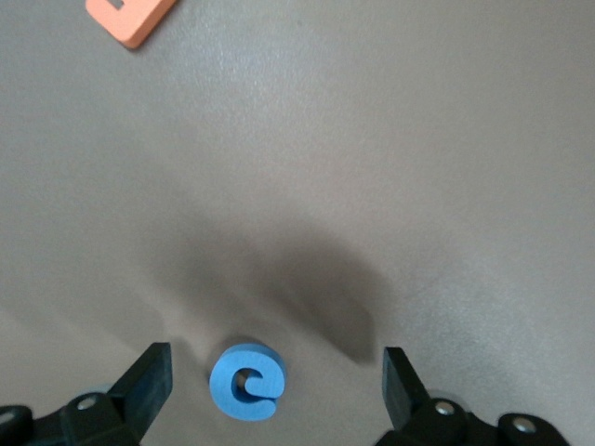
<question>What is the depth value of the small blue letter near (248, 382)? (Unit: meters)</question>
<answer>0.152 meters</answer>
<question>Work out how far the spot at (81, 41) is from the small blue letter near (248, 382). (Unit: meters)</question>
<answer>0.154 meters</answer>
<question>Quick one: depth of the spot at (69, 52)? (Unit: meters)</question>
<answer>0.141 meters</answer>
<question>Say the depth of the spot at (514, 167). (Unit: meters)</question>
<answer>0.147 meters</answer>
<question>I want to know how far the spot at (81, 41) is from the camera. (Unit: meters)</question>
<answer>0.140 meters</answer>
